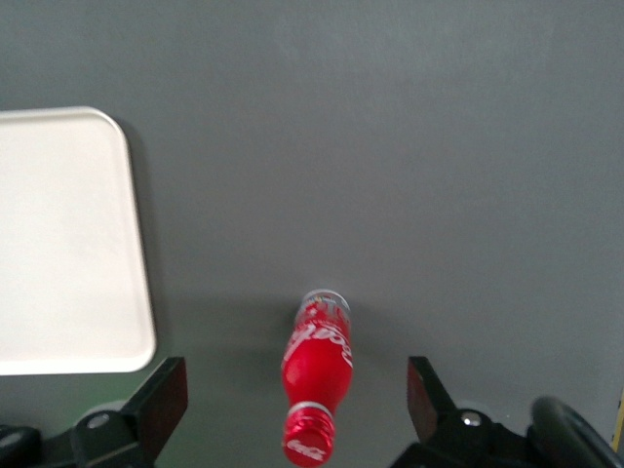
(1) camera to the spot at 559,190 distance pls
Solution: 14 inches from the camera.
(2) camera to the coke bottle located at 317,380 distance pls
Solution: 9 inches from the camera.
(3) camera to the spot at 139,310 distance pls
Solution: 15 inches from the camera.
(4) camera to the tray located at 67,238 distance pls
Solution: 15 inches from the camera.
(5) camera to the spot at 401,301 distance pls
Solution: 15 inches from the camera.
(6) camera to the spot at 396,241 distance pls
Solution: 14 inches from the camera.
